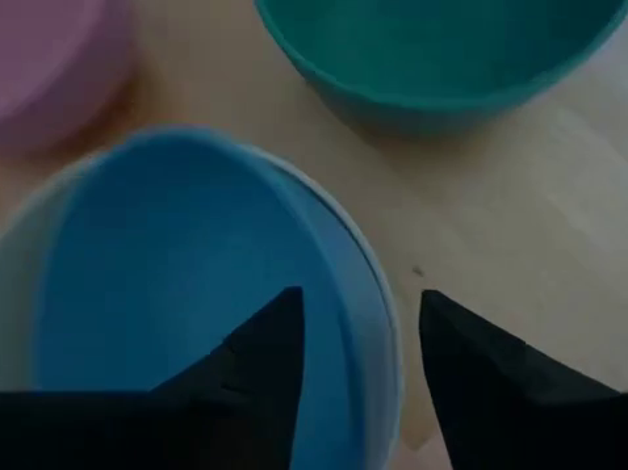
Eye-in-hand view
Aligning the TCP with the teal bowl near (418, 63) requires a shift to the right.
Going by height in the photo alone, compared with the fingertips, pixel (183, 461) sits lower.
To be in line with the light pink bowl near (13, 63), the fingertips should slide 8 inches to the left.
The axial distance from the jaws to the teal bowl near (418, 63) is 6 inches.
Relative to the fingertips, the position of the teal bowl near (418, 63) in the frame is higher.
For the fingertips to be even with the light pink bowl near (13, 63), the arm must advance 7 inches.
